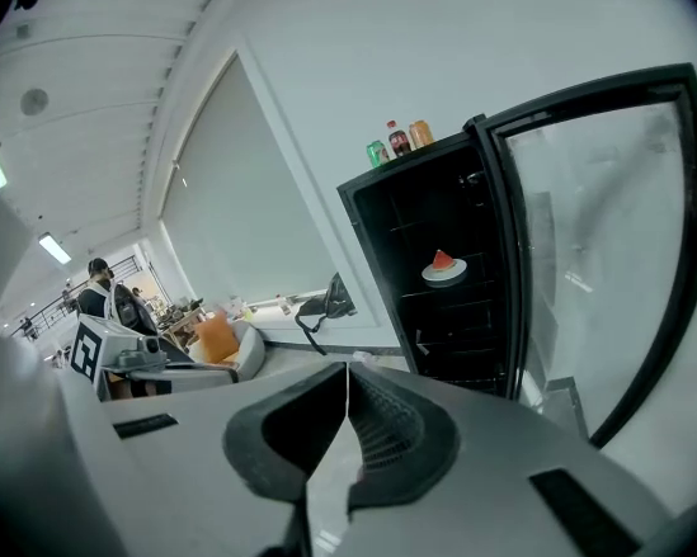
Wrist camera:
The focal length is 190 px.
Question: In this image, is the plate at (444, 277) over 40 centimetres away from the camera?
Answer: Yes

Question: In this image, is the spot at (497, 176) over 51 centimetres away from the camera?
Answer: No

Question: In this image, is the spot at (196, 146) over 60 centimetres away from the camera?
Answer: Yes

